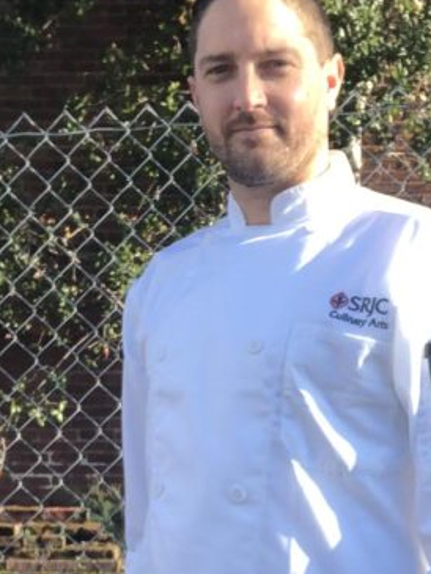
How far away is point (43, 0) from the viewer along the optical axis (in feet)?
27.0

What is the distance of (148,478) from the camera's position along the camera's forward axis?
242 centimetres

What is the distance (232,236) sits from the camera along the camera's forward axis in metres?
2.33

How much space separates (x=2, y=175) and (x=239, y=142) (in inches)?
209

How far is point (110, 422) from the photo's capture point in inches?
305

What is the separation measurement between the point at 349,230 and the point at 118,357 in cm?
472

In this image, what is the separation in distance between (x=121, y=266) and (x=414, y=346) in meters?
4.53

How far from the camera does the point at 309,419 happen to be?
211 centimetres

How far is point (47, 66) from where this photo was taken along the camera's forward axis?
9231 millimetres

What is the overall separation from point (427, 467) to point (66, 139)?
607cm

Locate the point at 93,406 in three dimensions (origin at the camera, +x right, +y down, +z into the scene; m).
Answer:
(-0.64, 0.63, 8.30)

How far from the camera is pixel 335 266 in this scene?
2165mm

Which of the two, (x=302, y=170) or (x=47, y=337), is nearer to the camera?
(x=302, y=170)

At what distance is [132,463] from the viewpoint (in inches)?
99.4

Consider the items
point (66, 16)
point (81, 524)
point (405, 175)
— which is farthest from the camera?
point (66, 16)

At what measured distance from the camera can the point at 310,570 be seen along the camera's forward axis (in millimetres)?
2094

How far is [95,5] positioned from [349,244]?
279 inches

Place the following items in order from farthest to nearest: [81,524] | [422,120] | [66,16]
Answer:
[66,16]
[81,524]
[422,120]

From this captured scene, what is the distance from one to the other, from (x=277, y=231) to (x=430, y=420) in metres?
0.39

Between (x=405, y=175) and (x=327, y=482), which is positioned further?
(x=405, y=175)

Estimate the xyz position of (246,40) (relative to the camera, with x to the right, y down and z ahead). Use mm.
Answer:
(43, -339, 2226)

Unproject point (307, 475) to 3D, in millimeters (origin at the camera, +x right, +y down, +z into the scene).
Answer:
(123, 253, 2107)

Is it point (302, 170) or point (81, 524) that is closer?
point (302, 170)
